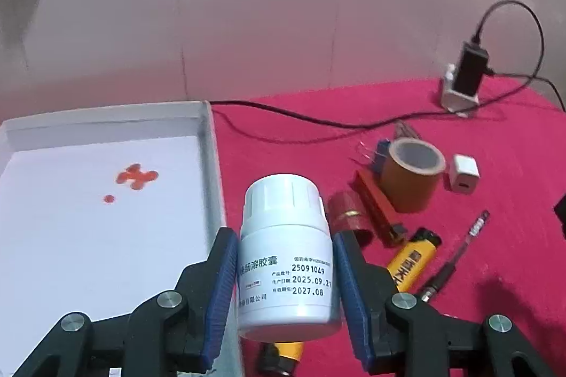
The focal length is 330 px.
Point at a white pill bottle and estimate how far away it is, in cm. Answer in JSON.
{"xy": [287, 282], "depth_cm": 9.2}
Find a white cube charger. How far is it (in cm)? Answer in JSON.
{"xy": [464, 166], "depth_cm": 28.9}
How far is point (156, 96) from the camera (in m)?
0.377
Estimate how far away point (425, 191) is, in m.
0.258
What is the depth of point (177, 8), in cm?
32.3
